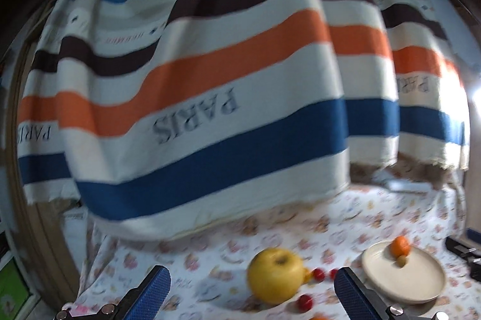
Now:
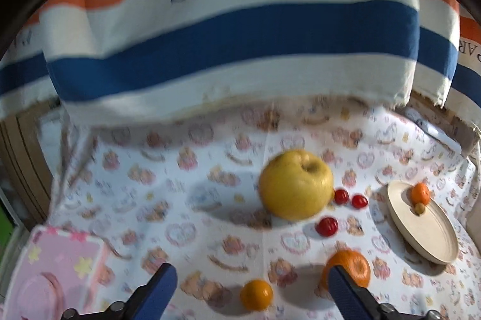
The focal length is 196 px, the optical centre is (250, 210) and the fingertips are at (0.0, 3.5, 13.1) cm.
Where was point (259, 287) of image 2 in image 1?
out of view
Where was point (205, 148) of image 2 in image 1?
[204, 252]
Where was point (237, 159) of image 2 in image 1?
[230, 259]
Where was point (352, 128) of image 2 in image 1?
[318, 216]
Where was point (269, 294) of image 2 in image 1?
out of view
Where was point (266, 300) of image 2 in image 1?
out of view
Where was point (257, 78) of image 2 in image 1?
[229, 203]
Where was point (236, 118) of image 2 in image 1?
[224, 227]
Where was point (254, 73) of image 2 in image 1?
[227, 200]
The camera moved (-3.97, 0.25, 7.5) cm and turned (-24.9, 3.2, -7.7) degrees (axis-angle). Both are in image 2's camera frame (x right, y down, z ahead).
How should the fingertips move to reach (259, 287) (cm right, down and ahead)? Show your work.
In image 1: out of view, so can't triangulate
Depth: about 15.3 cm
Right of the camera: about 0.7 cm
Down from the camera: about 6.3 cm
Offset = (right, down, depth) - fingertips = (0.7, 6.3, 15.3) - (0.0, 3.5, 13.1) = (0.7, 2.8, 2.2) cm
Between the fingers? no
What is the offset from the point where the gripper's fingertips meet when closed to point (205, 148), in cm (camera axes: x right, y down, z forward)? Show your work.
In image 1: (204, 252)
Lens distortion: small
Corrected for the turn = (204, 252) rotated by (24.9, -3.2, 7.7) degrees = (192, 158)
Shift in x = 192 - 205 = -13 px
Pixels from centre = 192 - 250 = -58 px
Depth = (focal length * move right - pixels from centre * move ahead) / shift = (196 * (-3.97) - (-58) * 7.5) / (-13) = (-778.12 - (-435)) / (-13) = -343.12 / (-13) = 26.4 cm
Right of the camera: about -6.5 cm
Down from the camera: about -8.9 cm
Offset = (right, down, depth) - fingertips = (-6.5, -8.9, 26.4) - (0.0, 3.5, 13.1) = (-6.5, -12.4, 13.3) cm
Between the fingers? no
